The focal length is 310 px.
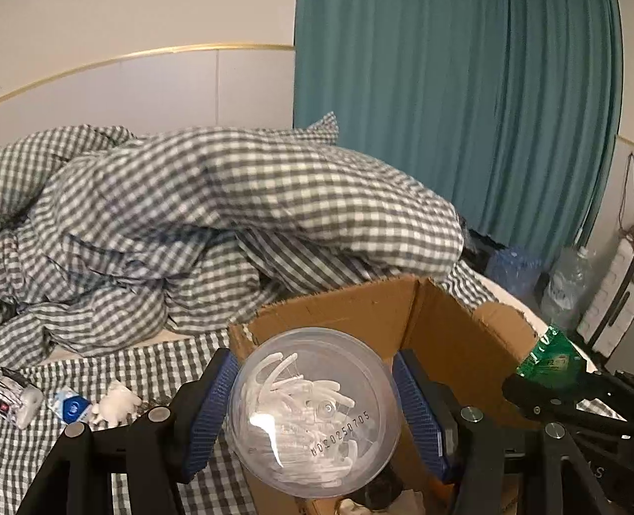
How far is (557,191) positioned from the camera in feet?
5.22

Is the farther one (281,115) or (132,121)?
(281,115)

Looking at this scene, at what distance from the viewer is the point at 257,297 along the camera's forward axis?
49.8 centimetres

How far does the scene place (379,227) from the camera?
0.37m

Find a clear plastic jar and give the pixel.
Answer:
(313, 413)

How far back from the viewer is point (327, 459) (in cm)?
8.9

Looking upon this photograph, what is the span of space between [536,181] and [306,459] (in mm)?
2341

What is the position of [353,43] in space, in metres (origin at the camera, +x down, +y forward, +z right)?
(-1.054, 1.238, 0.181)

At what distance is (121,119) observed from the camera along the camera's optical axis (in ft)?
3.13

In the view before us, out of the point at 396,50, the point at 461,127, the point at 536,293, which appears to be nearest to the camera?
the point at 396,50

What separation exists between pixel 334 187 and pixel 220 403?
315 mm

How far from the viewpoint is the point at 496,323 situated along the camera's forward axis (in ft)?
0.95

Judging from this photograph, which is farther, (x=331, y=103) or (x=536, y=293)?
(x=536, y=293)

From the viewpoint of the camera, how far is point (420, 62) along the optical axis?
1.44 meters

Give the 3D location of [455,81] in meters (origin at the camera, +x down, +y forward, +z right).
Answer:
(-1.138, 1.585, 0.881)

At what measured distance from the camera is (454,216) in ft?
1.48

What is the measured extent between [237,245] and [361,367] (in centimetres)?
38.6

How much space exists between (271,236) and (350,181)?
0.446ft
